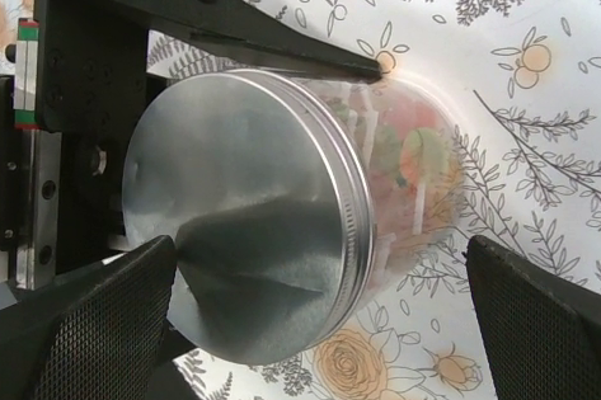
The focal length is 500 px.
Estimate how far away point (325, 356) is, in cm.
25.2
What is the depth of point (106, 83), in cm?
16.0
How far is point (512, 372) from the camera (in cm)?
11.2
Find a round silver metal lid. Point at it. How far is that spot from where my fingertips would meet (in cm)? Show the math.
Where the fingertips would meet: at (322, 247), depth ≈ 14.9 cm
Round silver metal lid: at (243, 170), depth ≈ 13.2 cm
Ahead = object depth − fingertip depth = 13.2 − 14.9 = -1.7 cm
Right of the fingertips ≈ -2.1 cm
Down from the fingertips ≈ -2.2 cm
Total distance = √(ahead² + right² + down²) = √((-1.7)² + (-2.1)² + (-2.2)²) = 3.5 cm
